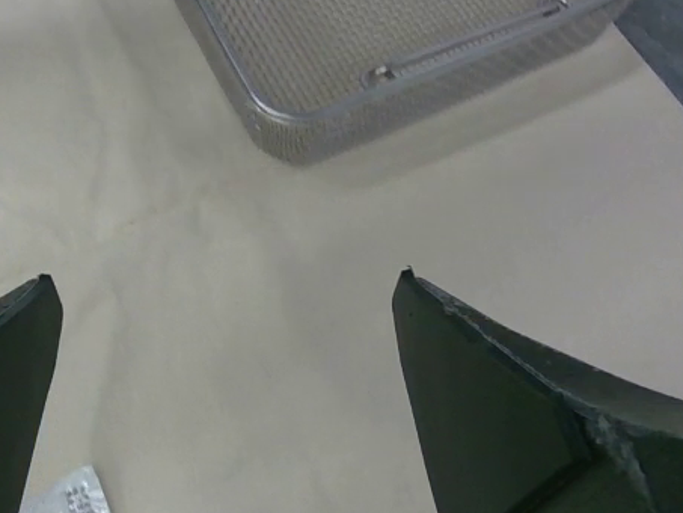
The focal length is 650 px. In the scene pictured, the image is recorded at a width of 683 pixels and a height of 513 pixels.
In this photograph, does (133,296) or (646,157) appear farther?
(646,157)

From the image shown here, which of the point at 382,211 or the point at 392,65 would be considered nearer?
the point at 392,65

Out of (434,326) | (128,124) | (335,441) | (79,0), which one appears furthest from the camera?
(79,0)

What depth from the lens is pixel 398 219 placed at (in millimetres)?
373

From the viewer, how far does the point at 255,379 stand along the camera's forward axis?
329 millimetres

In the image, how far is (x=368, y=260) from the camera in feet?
1.19

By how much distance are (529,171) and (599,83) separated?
0.267ft

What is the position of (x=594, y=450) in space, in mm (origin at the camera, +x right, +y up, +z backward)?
(26, -20, -74)

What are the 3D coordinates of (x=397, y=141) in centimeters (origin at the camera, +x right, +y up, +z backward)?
(3.1, 6.8, -39.0)

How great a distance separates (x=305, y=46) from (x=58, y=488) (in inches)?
11.26

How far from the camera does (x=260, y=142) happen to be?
357 mm

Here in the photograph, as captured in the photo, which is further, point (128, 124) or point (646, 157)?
point (646, 157)

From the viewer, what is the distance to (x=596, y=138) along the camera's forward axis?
0.41 m

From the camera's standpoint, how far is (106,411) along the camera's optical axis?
311 millimetres

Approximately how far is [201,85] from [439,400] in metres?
0.30

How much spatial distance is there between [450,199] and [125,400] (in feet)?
0.68

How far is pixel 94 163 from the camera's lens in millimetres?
353

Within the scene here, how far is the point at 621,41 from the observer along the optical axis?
0.44 meters

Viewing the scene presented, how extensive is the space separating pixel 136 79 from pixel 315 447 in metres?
0.23

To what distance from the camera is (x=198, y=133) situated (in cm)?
37.0

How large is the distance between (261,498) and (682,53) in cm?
37.7

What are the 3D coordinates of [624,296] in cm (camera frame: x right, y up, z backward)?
(14.9, -2.1, -38.0)

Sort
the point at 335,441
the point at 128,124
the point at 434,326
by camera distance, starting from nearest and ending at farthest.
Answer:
1. the point at 434,326
2. the point at 335,441
3. the point at 128,124
